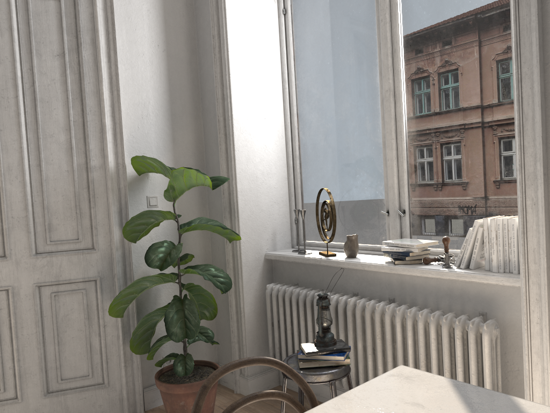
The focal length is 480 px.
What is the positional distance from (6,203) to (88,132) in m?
0.63

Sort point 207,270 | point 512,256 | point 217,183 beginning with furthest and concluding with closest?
point 207,270
point 217,183
point 512,256

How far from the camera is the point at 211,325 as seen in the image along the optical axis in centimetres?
344

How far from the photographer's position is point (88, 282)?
296 cm

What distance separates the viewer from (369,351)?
8.27ft

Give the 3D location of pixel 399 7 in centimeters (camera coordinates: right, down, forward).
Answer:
(71, -115, 271)

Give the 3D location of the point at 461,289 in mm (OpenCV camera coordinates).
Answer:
(900, 380, 2297)

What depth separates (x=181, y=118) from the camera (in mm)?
3298

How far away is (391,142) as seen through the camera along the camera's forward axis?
2758mm

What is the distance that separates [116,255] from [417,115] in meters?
1.99

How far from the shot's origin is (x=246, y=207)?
3201mm

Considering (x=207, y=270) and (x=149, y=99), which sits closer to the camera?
(x=207, y=270)

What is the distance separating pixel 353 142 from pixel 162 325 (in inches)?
68.7

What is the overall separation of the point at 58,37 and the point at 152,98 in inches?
25.3

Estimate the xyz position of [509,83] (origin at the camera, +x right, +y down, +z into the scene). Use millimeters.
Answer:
(1126, -609, 2287)

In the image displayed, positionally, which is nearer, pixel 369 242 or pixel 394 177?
pixel 394 177

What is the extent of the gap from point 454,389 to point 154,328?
2.03m

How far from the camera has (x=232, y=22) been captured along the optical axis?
10.3ft

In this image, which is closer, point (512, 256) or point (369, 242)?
point (512, 256)

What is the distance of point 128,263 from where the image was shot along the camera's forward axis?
9.86 ft

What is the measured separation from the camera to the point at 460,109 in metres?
2.48

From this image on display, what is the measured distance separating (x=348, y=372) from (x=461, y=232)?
0.95 metres

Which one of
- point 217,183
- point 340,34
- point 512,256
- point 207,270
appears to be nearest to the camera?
point 512,256
